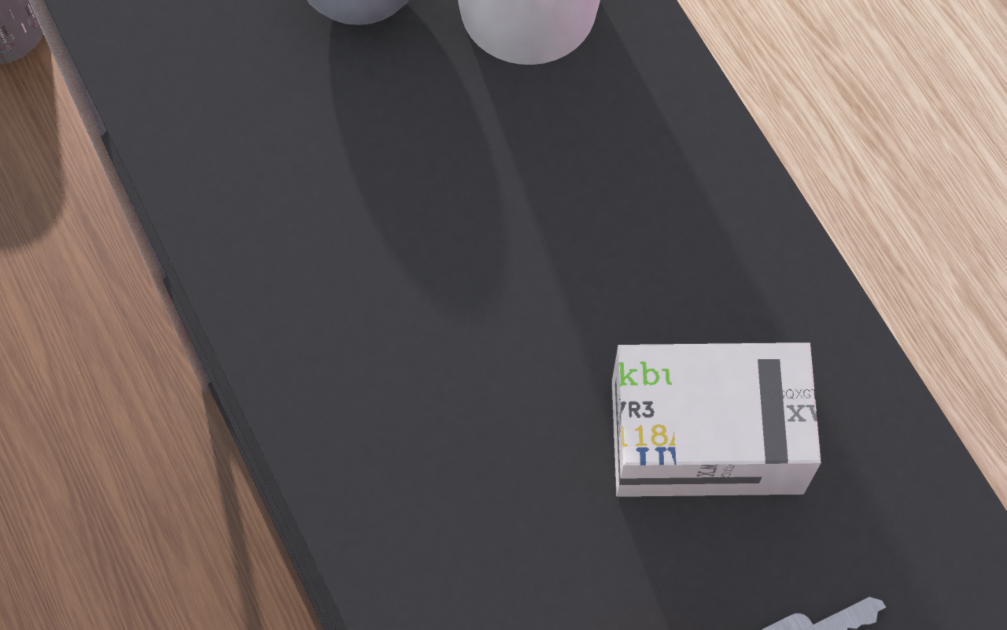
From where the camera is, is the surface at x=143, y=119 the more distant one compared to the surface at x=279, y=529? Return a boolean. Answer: false
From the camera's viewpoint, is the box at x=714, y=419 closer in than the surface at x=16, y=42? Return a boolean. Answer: true
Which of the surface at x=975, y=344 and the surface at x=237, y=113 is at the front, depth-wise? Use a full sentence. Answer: Of the two, the surface at x=975, y=344 and the surface at x=237, y=113, the one nearest the camera is the surface at x=237, y=113.
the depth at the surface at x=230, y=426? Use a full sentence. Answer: The distance from the camera to the surface at x=230, y=426 is 1084 mm.
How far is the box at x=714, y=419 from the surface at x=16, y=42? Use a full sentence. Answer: The 3D distance between the box at x=714, y=419 and the surface at x=16, y=42 comes to 785 mm.
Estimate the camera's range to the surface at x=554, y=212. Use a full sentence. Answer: Seen from the camera, the surface at x=554, y=212 lies at a depth of 605 mm.
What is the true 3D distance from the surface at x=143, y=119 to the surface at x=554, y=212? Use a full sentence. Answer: A string stretched from the surface at x=143, y=119 to the surface at x=554, y=212 would measure 150 mm.
